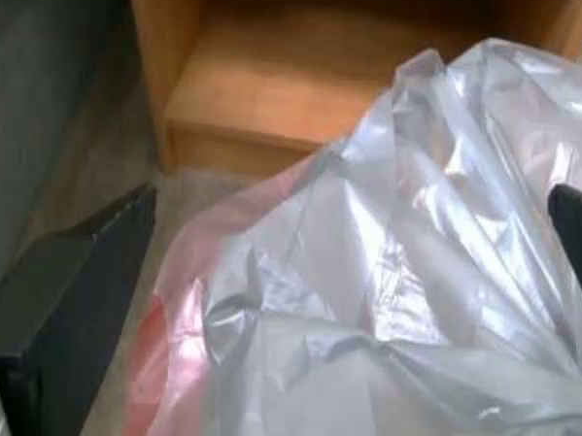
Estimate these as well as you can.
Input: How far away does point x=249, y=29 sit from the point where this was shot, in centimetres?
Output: about 56.3 centimetres
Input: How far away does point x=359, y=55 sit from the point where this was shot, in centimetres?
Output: about 55.0 centimetres
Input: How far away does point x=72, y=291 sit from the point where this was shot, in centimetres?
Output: about 8.5 centimetres
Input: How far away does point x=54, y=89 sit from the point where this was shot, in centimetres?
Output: about 53.5 centimetres
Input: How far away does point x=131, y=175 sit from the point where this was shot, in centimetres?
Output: about 55.8 centimetres
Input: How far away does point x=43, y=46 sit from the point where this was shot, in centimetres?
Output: about 49.9 centimetres
